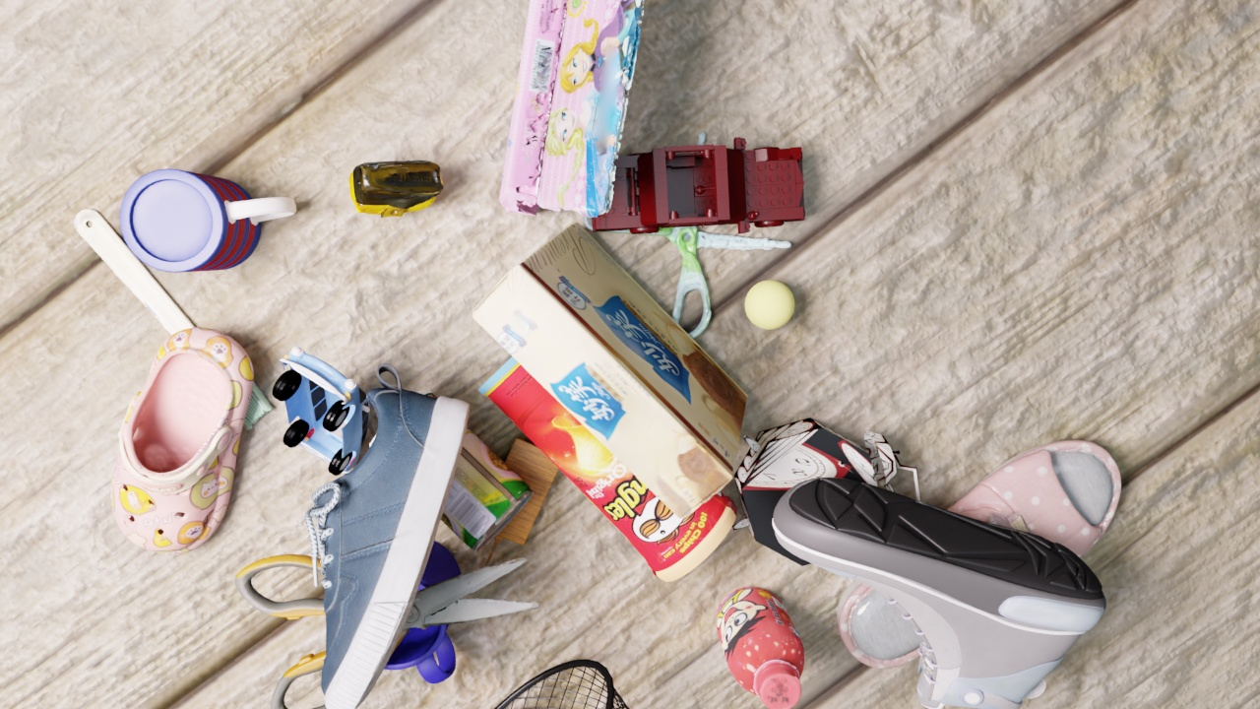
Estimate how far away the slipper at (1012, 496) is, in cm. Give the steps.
Edges: (839, 633), (1117, 465)
Physical size across the line of sight ≈ 27.3 cm
Apparent size = √((1117 - 839)² + (633 - 465)²) = 325 px
Focal length ≈ 900 px
Depth = focal length · physical size / apparent size = 900 · 27.3 / 325 = 75.6 cm
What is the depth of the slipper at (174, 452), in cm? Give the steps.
Edges: (203, 328), (156, 551)
Physical size across the line of sight ≈ 17.8 cm
Apparent size = √((203 - 156)² + (551 - 328)²) = 228 px
Depth = focal length · physical size / apparent size = 900 · 17.8 / 228 = 70.3 cm
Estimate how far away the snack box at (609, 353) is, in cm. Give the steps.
Edges: (519, 264), (733, 478)
Physical size across the line of sight ≈ 22.6 cm
Apparent size = √((733 - 519)² + (478 - 264)²) = 303 px
Depth = focal length · physical size / apparent size = 900 · 22.6 / 303 = 67.1 cm
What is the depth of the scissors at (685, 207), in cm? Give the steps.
Edges: (802, 177), (672, 309)
Physical size across the line of sight ≈ 15.2 cm
Apparent size = √((802 - 672)² + (309 - 177)²) = 185 px
Depth = focal length · physical size / apparent size = 900 · 15.2 / 185 = 73.9 cm
